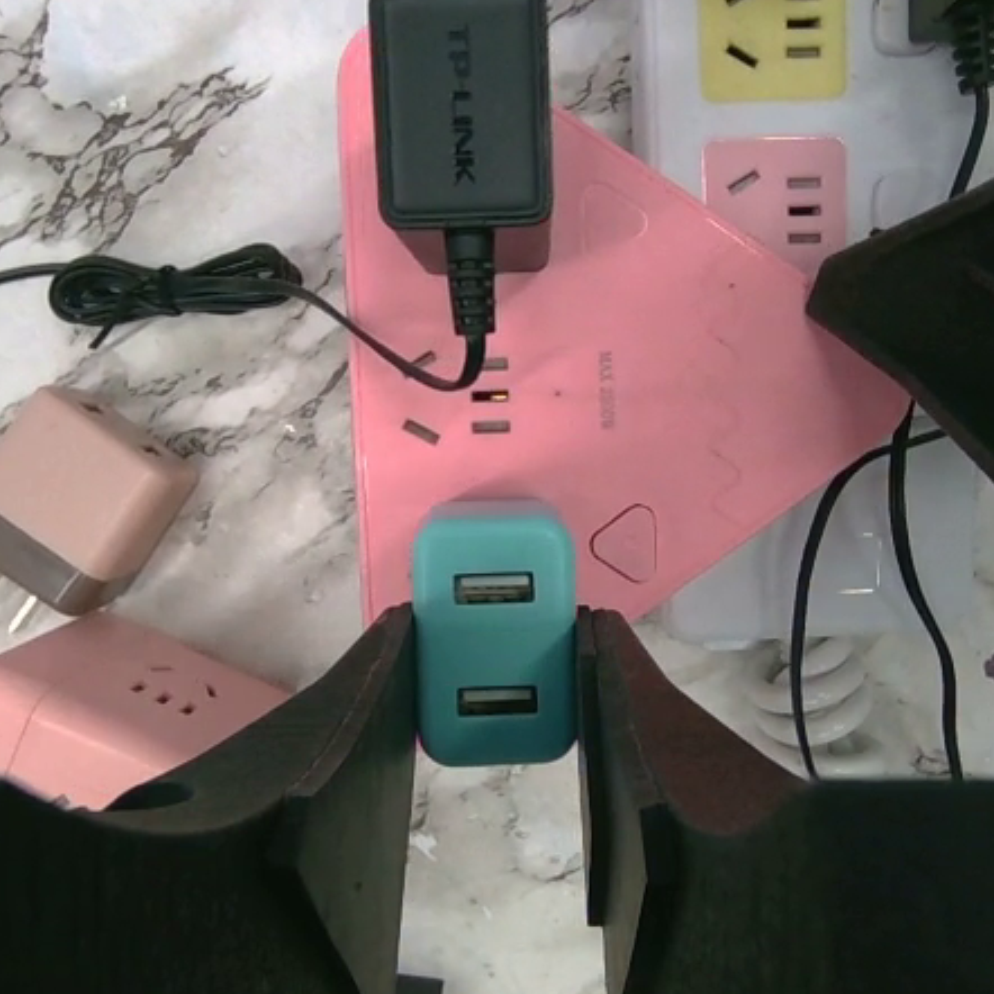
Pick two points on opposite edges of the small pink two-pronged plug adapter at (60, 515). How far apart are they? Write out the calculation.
Real size ≈ 4.8 cm
Edge pixels: (15, 584), (125, 419)
Apparent size = sqrt((125 - 15)^2 + (584 - 419)^2) = 198 px
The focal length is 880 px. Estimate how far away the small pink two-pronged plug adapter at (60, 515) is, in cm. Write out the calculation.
Distance from the camera = focal length * real size / apparent size = 880 * 4.8 / 198 = 21.3 cm
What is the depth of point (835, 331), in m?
0.170
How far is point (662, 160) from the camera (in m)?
0.203
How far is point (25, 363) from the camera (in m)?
0.235
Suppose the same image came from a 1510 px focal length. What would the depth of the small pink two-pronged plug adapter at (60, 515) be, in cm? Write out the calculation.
Distance from the camera = focal length * real size / apparent size = 1510 * 4.8 / 198 = 36.6 cm
